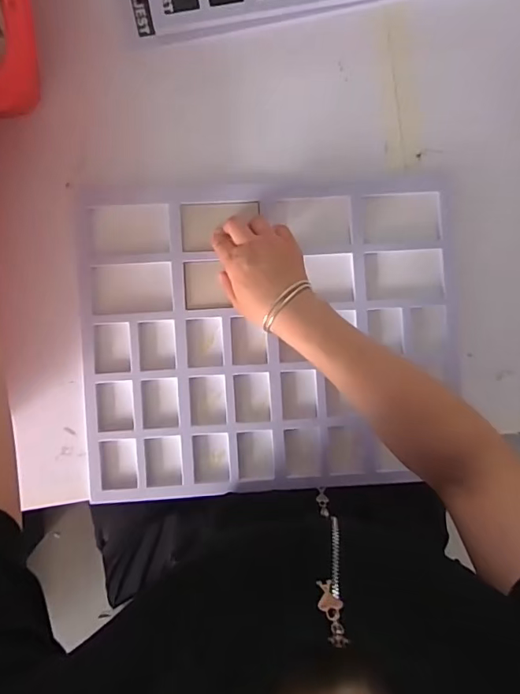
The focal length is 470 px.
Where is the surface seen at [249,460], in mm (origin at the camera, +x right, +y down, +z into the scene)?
(-12, 127, 549)

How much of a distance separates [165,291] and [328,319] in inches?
7.90

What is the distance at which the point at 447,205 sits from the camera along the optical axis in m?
0.53

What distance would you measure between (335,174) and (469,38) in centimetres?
22.4

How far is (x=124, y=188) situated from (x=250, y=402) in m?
0.28

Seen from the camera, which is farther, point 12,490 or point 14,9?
point 14,9

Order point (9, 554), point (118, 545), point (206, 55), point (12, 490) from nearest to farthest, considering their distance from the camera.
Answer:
point (9, 554), point (12, 490), point (206, 55), point (118, 545)

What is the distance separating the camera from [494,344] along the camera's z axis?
55.8cm

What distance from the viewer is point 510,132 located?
1.770ft

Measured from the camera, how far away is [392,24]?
515mm

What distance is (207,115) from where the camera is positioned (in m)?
0.51

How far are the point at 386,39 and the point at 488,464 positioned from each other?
0.47m

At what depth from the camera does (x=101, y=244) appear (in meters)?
0.53

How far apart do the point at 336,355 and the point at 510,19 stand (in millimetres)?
446

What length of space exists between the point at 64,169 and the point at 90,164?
0.102ft

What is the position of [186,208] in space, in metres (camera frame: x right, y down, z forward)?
(-0.083, -0.156, 0.521)

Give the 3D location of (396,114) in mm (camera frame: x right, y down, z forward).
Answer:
(159, -271, 531)

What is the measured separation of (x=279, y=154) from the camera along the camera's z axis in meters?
0.53

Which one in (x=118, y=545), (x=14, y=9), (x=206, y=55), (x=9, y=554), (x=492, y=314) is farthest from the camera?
(x=118, y=545)

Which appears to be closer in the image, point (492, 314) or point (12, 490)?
point (12, 490)

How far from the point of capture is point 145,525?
1.997 ft

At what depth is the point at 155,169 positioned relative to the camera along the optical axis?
1.706 ft

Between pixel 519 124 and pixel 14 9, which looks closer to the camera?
pixel 14 9
